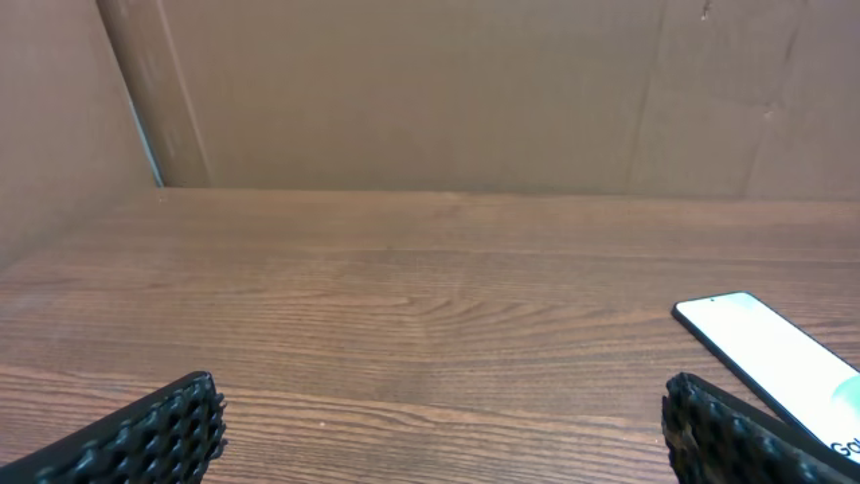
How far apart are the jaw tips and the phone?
33.2 cm

